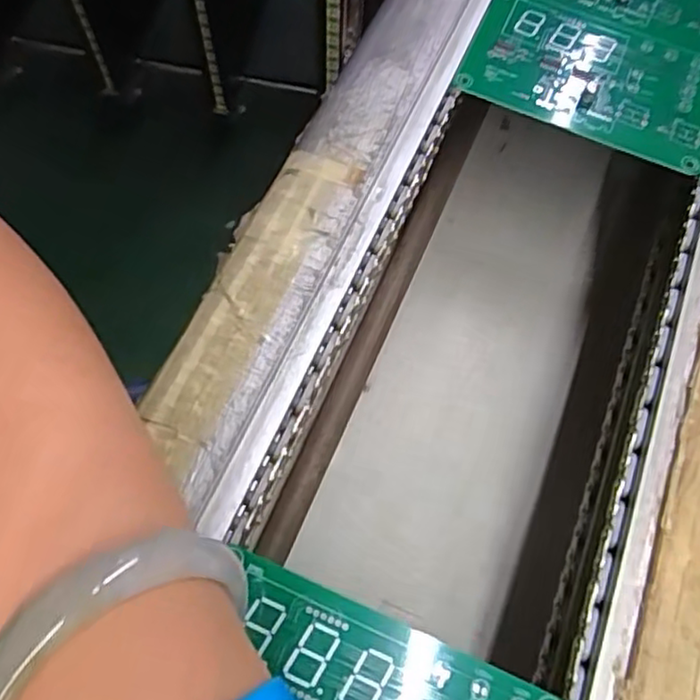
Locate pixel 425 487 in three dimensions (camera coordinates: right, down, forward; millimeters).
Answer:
(39, 70, 347)

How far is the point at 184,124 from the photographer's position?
1.078 metres

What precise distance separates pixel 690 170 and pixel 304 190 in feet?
0.581

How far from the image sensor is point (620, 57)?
1.034 ft

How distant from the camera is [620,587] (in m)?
0.228

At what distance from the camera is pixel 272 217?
0.853 feet

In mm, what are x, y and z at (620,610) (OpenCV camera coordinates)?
(89, 85, 224)

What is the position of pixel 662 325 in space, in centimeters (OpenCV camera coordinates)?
(12.7, -1.0, 26.9)

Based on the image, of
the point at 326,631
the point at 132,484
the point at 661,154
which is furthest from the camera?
the point at 661,154

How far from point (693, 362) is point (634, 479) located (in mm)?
51

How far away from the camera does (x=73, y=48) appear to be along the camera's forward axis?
3.273ft

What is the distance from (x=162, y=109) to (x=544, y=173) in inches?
32.47

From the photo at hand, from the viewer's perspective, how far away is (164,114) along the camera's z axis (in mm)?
1069

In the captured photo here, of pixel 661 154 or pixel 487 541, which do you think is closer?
pixel 661 154

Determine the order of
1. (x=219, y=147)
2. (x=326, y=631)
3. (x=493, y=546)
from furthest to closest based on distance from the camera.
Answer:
(x=219, y=147)
(x=493, y=546)
(x=326, y=631)

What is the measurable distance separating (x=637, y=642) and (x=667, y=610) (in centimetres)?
1.4

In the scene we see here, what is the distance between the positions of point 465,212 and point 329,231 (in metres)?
0.179

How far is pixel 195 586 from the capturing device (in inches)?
6.56

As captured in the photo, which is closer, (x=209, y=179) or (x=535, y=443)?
(x=535, y=443)

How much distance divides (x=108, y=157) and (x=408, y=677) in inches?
43.66

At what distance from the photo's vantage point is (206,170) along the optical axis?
1127 mm

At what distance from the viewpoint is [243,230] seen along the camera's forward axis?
0.264m

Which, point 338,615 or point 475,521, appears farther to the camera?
point 475,521
